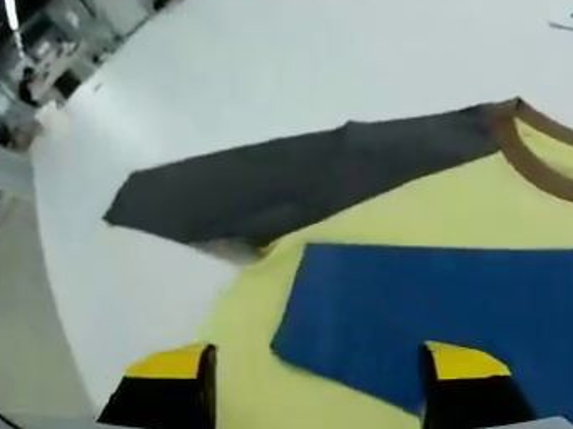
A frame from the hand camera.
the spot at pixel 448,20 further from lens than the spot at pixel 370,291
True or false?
true

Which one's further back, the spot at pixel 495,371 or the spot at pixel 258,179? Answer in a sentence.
For the spot at pixel 495,371 versus the spot at pixel 258,179, the deeper object is the spot at pixel 258,179.

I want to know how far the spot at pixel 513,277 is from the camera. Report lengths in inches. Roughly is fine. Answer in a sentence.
The camera is separated from the spot at pixel 513,277 by 7 inches.

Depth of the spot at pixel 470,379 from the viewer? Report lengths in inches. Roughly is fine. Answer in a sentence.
The spot at pixel 470,379 is at a depth of 3 inches.

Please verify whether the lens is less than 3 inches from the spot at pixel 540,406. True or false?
false

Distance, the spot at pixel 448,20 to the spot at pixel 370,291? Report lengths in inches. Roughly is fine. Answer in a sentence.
The spot at pixel 448,20 and the spot at pixel 370,291 are 13 inches apart.

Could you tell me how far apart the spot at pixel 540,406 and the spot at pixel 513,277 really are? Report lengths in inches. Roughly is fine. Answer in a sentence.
The vector from the spot at pixel 540,406 to the spot at pixel 513,277 has a length of 3 inches.

